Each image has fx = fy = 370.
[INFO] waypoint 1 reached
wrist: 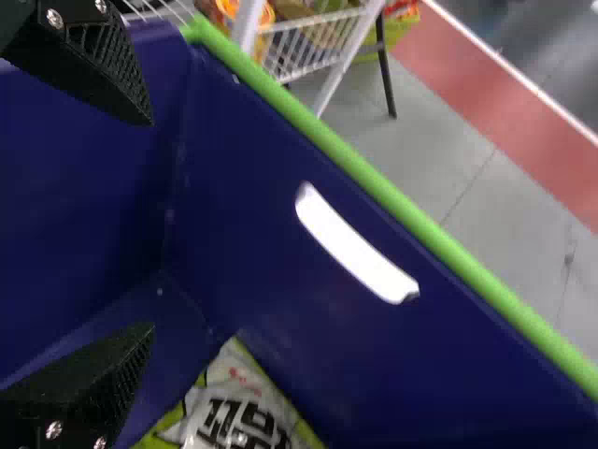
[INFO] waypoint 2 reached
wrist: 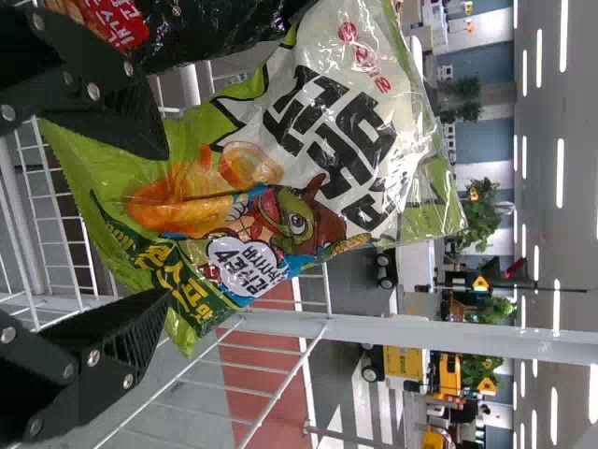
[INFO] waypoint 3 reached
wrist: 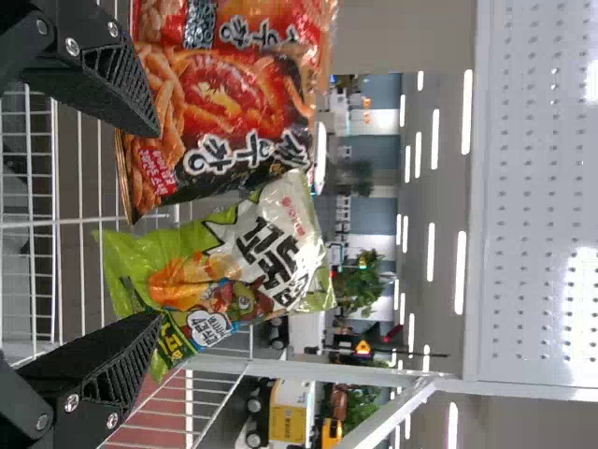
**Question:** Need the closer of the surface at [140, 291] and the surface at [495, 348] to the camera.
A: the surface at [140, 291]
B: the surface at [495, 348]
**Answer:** A

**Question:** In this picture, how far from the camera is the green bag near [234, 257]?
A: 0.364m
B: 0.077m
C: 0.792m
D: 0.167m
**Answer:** A

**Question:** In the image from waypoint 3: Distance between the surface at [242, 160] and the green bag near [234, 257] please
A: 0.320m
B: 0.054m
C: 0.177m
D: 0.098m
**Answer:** D

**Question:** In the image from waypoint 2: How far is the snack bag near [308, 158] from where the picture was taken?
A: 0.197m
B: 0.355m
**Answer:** A

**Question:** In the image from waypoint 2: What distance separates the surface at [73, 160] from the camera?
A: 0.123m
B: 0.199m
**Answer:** B

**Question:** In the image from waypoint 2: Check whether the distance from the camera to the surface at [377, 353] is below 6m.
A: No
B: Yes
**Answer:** B

